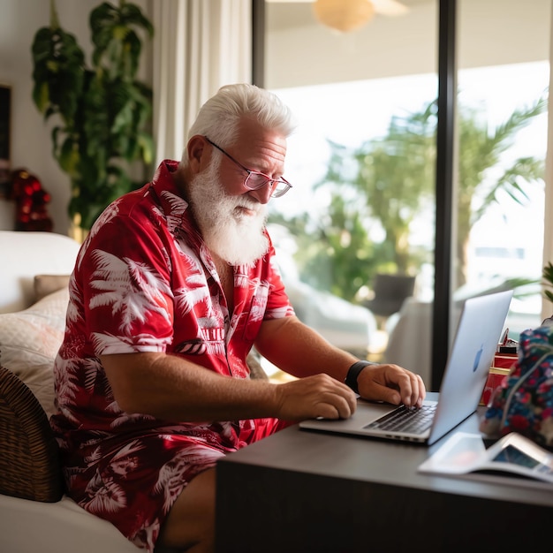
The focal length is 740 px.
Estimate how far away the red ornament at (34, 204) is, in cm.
390.0
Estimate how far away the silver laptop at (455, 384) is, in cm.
121.0
